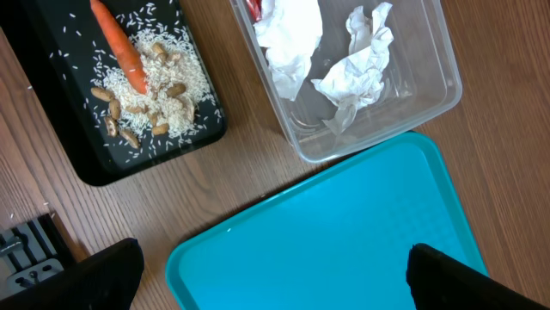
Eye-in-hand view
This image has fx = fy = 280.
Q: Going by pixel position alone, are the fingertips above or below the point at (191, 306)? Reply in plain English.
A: In the shot, the fingertips are above the point at (191, 306).
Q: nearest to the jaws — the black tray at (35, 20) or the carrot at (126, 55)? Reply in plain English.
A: Comparing the black tray at (35, 20) with the carrot at (126, 55), the fingertips are nearer to the carrot.
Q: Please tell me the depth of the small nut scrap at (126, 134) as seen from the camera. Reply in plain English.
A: Along the camera's viewing axis, the small nut scrap at (126, 134) is 350 millimetres out.
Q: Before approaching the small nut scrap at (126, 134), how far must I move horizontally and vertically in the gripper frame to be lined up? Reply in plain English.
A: Aligning the claw with the small nut scrap at (126, 134) in gripper coordinates takes 189 millimetres to the left and 58 millimetres down.
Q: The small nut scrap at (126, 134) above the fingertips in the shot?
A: Yes.
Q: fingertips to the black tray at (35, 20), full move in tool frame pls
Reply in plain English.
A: Measured from the fingertips in gripper coordinates, the black tray at (35, 20) lies 286 millimetres to the left, 72 millimetres up and 293 millimetres forward.
